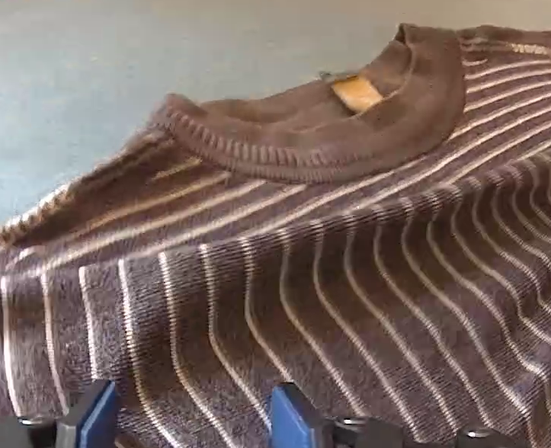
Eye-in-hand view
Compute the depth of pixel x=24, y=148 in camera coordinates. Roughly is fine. I'd estimate 10 inches.
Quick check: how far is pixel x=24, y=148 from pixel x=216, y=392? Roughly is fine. Roughly 6 inches.
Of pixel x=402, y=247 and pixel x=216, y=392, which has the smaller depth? Pixel x=216, y=392 is nearer.
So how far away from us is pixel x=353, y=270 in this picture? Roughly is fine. That's 9 inches.
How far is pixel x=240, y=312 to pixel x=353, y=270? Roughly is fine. Estimated: 2 inches.
